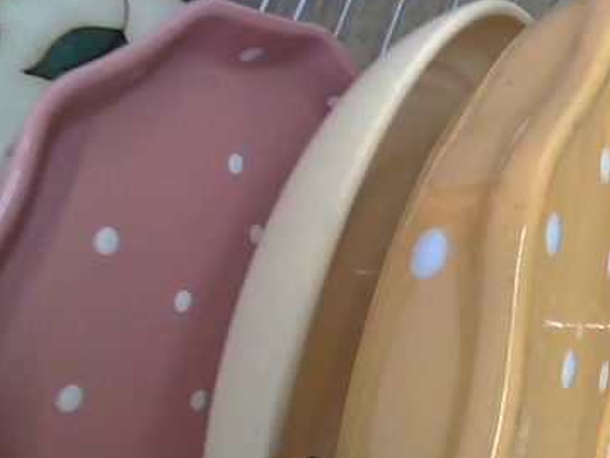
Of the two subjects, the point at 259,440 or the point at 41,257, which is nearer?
the point at 259,440

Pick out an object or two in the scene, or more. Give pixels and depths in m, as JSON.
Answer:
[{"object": "orange dotted plate", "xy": [566, 305], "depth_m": 0.148}]

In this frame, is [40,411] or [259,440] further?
[40,411]

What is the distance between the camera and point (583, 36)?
0.317ft

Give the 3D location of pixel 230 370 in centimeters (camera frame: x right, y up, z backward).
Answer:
(-1.2, -2.3, -10.9)

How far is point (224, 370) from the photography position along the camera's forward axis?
111 millimetres

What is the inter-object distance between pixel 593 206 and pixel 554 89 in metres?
0.076

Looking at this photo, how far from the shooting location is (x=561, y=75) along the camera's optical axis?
92 mm

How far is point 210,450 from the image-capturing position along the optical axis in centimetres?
10.9

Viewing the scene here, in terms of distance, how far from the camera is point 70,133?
0.526 feet

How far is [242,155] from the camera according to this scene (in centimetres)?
21.4

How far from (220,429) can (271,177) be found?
127 mm

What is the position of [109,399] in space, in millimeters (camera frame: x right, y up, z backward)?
(-52, -46, -184)

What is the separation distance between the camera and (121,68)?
16.4 cm

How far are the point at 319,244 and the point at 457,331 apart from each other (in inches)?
1.40

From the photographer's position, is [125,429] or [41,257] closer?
[41,257]

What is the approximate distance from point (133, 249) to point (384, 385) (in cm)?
12.0

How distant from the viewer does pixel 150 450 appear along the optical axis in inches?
7.72
